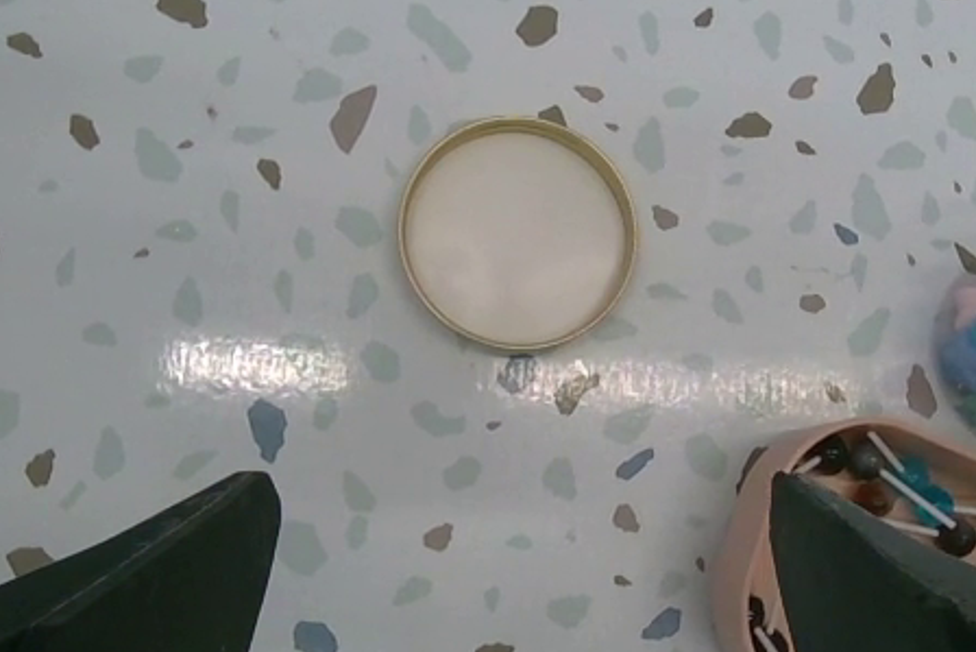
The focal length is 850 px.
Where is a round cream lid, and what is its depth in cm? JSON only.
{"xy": [515, 232], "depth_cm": 31.3}
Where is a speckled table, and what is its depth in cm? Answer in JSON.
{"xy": [118, 86], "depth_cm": 30.1}
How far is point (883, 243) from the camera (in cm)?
33.6
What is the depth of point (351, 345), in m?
0.300
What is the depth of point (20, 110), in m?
0.295
